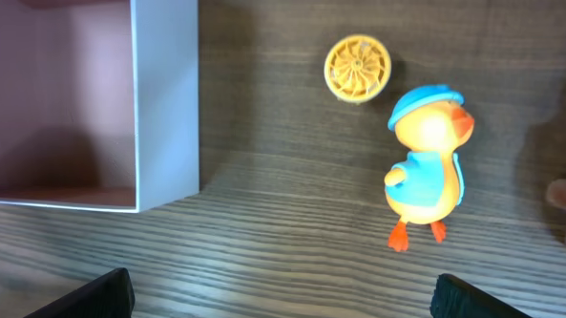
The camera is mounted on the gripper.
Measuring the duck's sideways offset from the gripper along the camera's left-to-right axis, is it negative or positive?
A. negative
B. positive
B
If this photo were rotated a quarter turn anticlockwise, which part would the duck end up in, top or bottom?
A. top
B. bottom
A
